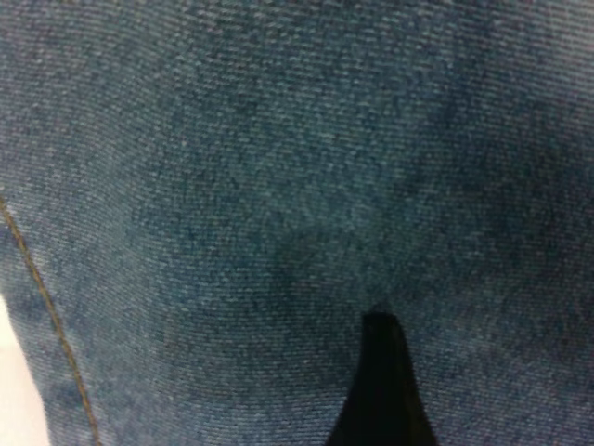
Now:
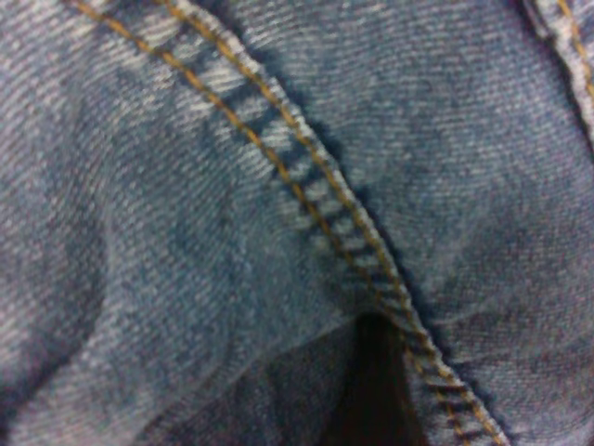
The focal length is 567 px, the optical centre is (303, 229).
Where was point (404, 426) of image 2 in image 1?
on the gripper
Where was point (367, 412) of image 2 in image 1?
on the gripper
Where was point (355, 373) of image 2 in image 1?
on the gripper
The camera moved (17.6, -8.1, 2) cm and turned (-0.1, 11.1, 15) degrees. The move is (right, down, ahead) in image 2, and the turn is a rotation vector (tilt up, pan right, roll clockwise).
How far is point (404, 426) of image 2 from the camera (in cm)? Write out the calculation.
Same point in image 1: it moves with the camera, so can't triangulate
Depth ≈ 8.3 cm
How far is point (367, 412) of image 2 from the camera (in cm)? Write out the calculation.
Same point in image 1: it moves with the camera, so can't triangulate
Depth ≈ 8.8 cm
